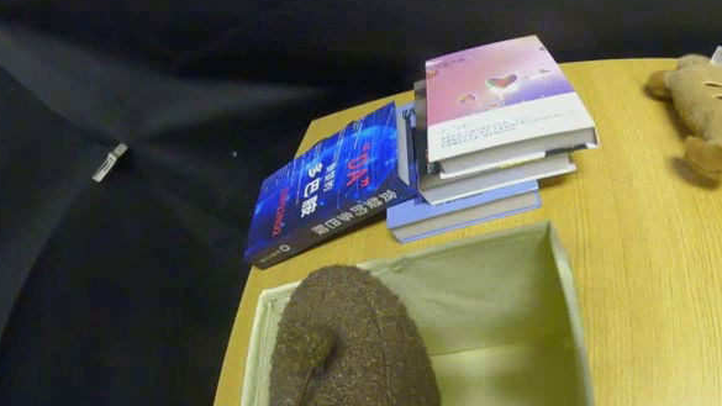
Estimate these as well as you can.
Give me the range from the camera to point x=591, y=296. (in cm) Roughly 31 centimetres from the viewpoint.
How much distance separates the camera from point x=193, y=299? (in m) Maybe 0.86 metres.
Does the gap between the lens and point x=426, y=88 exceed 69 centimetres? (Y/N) N
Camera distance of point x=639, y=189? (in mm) Depth: 357 millimetres.
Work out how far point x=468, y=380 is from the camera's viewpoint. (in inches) Roughly 12 inches from the viewpoint.
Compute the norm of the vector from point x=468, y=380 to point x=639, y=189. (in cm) Looks like 29 centimetres.
